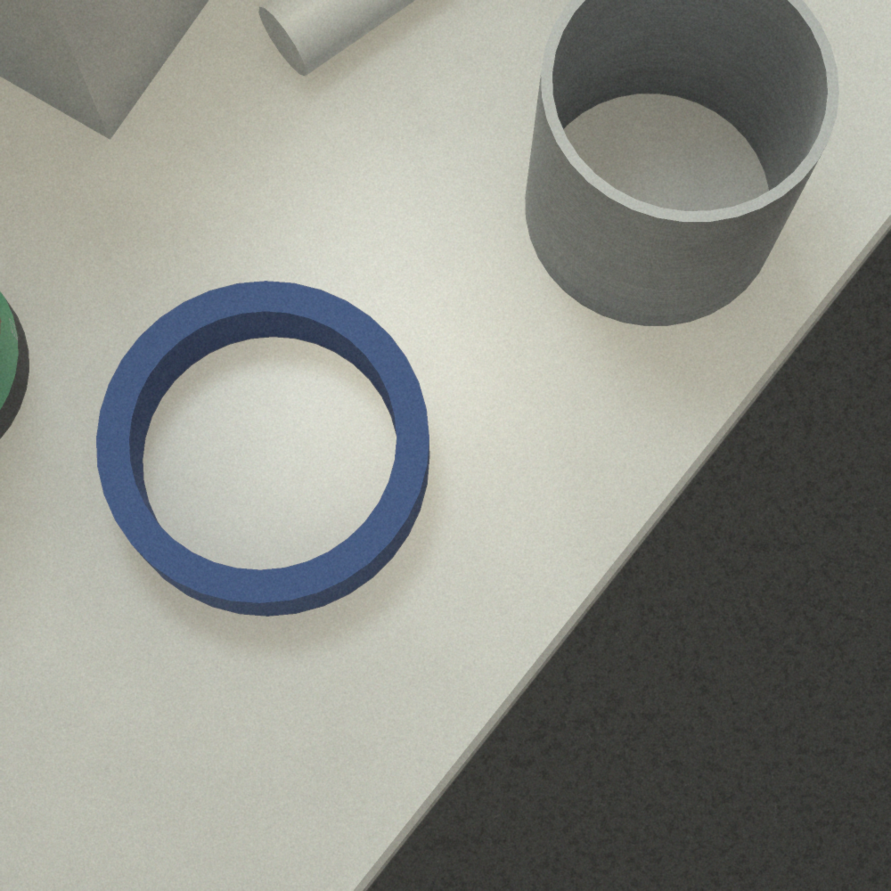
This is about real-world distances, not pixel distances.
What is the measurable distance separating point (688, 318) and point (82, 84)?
0.632ft

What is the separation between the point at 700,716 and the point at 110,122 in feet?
2.498

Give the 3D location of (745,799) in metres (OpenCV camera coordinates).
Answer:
(0.203, 0.240, 1.166)

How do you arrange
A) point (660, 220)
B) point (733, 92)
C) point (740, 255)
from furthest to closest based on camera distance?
point (733, 92) > point (740, 255) > point (660, 220)

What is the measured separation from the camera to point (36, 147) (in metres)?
0.537

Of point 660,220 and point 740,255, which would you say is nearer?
point 660,220

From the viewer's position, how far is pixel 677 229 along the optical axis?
17.62 inches

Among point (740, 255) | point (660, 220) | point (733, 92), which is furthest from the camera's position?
point (733, 92)

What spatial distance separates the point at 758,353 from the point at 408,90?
137 millimetres

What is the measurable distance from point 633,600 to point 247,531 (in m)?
0.723

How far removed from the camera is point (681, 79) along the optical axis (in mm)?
527

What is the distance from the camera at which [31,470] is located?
51.1 centimetres

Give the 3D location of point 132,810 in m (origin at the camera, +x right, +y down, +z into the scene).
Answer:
(-0.089, 0.103, 0.487)

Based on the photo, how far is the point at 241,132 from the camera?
1.769ft

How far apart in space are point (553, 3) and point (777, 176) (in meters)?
0.095

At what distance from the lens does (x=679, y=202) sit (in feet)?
1.737

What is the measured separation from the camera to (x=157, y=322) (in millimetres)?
498

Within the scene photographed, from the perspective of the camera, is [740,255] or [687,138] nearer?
[740,255]

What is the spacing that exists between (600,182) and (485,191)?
95 mm

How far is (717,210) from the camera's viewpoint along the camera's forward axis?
1.453 feet

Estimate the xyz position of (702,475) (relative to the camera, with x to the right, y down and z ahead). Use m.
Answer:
(0.183, 0.021, 1.223)

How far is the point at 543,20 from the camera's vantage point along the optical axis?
1.802 feet

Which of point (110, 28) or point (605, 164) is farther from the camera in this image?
point (605, 164)
